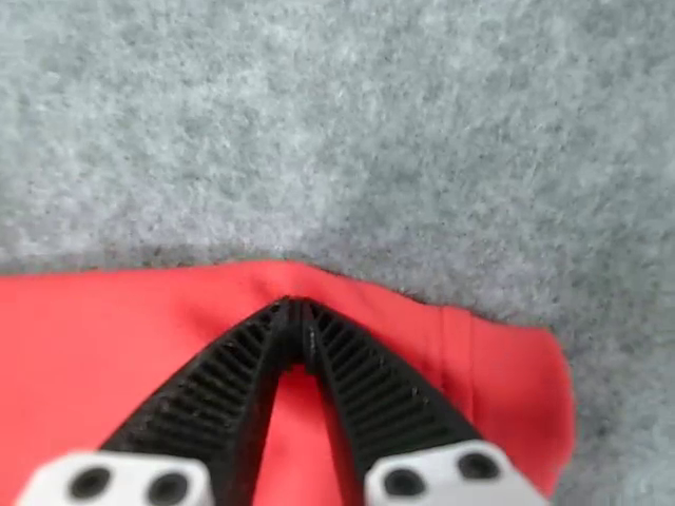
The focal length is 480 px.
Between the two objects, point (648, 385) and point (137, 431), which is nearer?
point (137, 431)

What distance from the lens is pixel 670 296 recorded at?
129 mm

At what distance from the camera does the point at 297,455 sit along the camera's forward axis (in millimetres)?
136

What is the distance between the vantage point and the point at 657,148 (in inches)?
4.64

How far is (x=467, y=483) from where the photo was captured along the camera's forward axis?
73 millimetres

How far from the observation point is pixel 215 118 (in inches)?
4.76

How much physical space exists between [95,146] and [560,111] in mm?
117

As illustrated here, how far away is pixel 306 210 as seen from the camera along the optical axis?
127 millimetres

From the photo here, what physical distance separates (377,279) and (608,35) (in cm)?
8.0

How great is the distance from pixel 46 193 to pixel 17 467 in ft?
0.28

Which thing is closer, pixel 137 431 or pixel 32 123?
pixel 137 431

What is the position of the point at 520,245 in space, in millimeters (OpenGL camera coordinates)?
(50, 0, -127)

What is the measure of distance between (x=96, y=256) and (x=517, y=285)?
115 mm

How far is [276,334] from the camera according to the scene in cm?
11.7

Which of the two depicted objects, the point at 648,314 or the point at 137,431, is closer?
the point at 137,431

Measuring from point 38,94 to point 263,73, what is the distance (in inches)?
2.26

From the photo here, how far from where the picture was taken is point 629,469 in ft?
0.48

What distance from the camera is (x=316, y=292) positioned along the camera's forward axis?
12.8 centimetres

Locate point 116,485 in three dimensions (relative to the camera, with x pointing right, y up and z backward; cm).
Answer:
(-3.2, -3.5, -7.1)

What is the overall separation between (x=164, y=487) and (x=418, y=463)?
3.9 centimetres

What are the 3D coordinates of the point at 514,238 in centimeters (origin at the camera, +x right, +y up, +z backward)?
(4.8, 0.2, -12.6)
